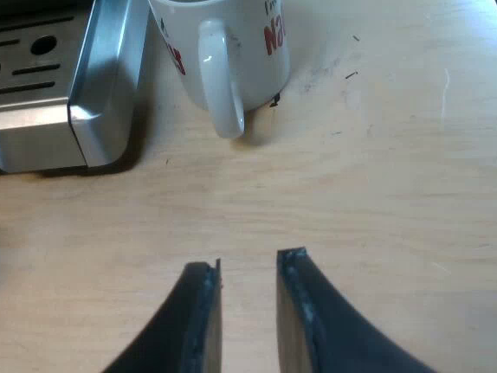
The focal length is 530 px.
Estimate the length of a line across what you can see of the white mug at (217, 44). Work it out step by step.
Physical size: about 7.6 cm
Endpoints: (169, 50), (285, 36)
Apparent size = sqrt((285 - 169)^2 + (50 - 36)^2) = 117 px
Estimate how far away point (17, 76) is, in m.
0.348
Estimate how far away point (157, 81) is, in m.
0.405
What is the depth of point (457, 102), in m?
0.340
